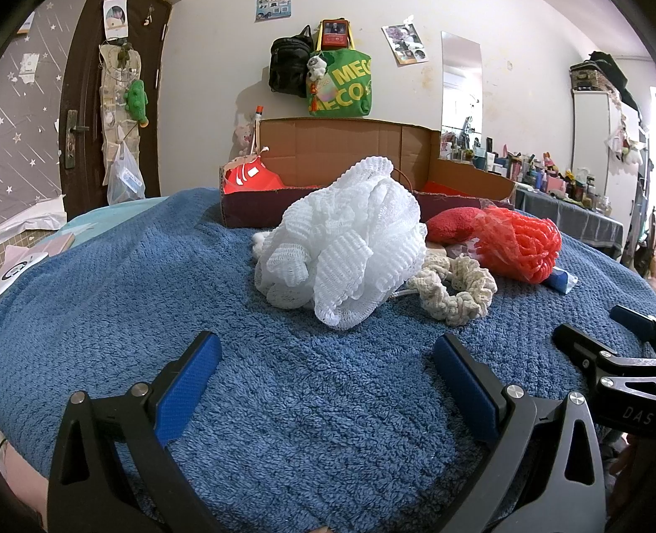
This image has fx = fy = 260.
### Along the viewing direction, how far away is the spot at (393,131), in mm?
The spot at (393,131) appears at a camera distance of 443 mm.

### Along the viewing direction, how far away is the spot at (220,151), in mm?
The spot at (220,151) appears at a camera distance of 1275 mm.

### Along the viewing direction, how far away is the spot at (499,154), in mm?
The spot at (499,154) appears at a camera distance of 1276 mm.

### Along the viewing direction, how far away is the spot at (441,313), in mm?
The spot at (441,313) appears at a camera distance of 123 mm.

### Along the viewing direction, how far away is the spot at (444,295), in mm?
The spot at (444,295) appears at a camera distance of 121 mm.

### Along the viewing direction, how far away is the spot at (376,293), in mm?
The spot at (376,293) appears at a camera distance of 111 mm.

